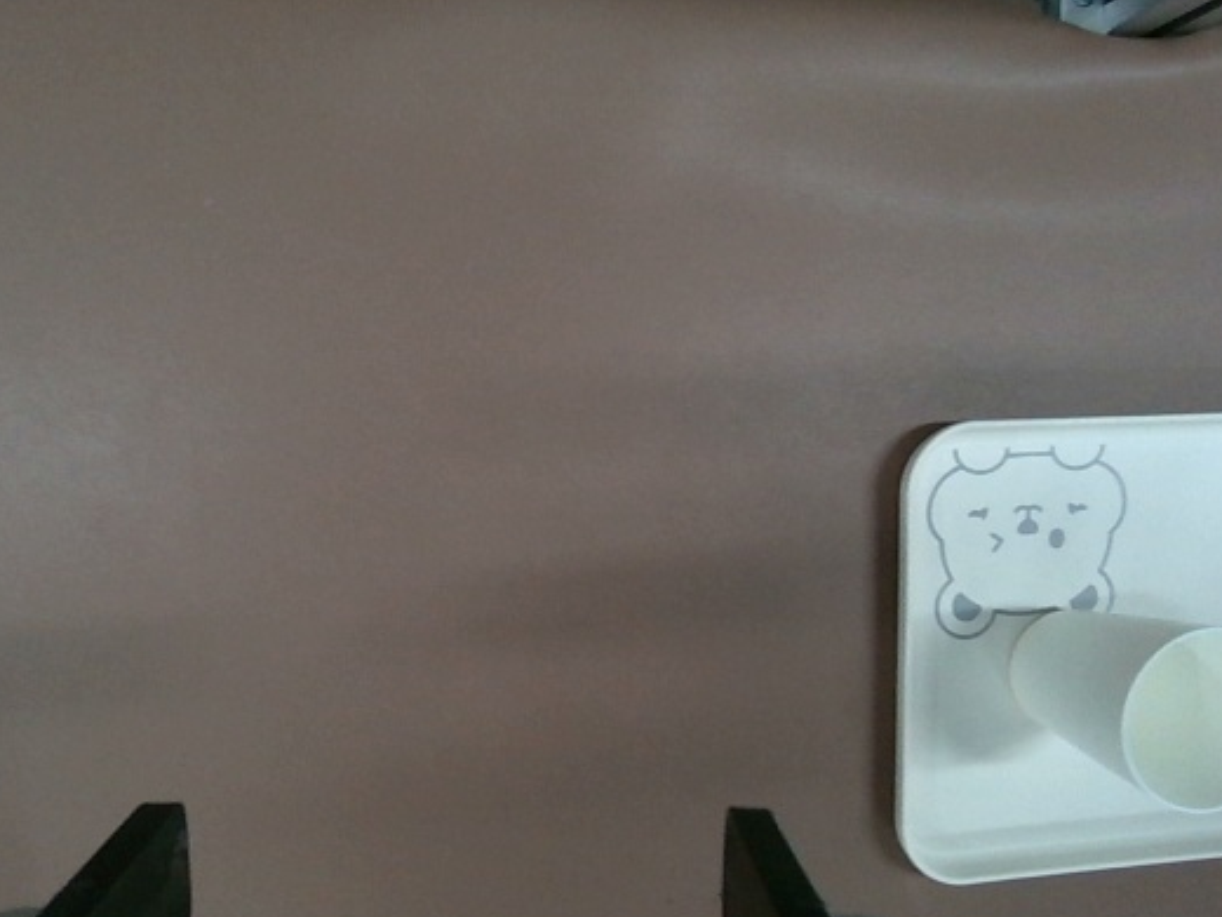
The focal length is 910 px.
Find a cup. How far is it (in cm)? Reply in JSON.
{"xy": [1176, 741], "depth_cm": 38.2}
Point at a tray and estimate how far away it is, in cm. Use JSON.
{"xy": [1093, 513], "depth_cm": 43.4}
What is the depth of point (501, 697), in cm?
40.8
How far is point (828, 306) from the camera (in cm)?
41.1
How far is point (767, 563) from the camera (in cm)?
41.8
